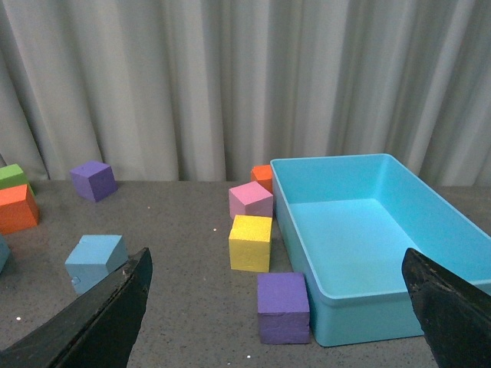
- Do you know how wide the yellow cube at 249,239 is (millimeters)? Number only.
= 60
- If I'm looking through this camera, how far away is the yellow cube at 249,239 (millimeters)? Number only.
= 433
